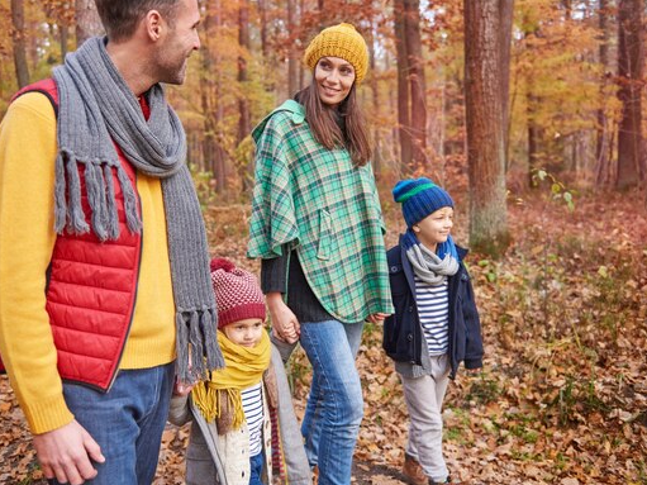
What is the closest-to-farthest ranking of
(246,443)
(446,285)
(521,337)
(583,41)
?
(246,443), (446,285), (521,337), (583,41)

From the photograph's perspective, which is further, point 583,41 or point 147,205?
point 583,41

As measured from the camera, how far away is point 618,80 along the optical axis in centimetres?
1368

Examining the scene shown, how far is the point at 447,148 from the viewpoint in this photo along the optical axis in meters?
21.6

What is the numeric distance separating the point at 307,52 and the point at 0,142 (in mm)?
1845

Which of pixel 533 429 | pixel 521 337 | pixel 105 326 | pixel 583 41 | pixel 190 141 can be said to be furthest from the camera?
pixel 190 141

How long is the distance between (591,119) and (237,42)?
462 inches

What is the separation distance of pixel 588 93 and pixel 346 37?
13.9m

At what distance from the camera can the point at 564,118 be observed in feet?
52.8

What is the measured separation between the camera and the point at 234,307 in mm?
2588

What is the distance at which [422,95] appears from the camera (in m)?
12.4

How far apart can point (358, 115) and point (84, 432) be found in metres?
2.14

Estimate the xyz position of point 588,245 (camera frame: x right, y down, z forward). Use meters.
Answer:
(4.11, 0.04, 8.46)

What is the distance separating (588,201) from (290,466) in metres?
11.8

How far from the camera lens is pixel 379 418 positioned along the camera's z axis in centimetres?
482

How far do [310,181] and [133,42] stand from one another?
129cm

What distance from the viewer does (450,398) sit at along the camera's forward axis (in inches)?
199

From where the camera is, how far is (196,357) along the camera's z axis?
1.90 meters

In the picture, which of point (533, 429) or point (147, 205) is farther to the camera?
point (533, 429)

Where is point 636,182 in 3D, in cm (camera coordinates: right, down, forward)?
(791, -151, 1381)

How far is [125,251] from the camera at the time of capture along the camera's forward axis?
1.63m

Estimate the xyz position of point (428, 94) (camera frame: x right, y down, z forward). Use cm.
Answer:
(314, -443, 1619)
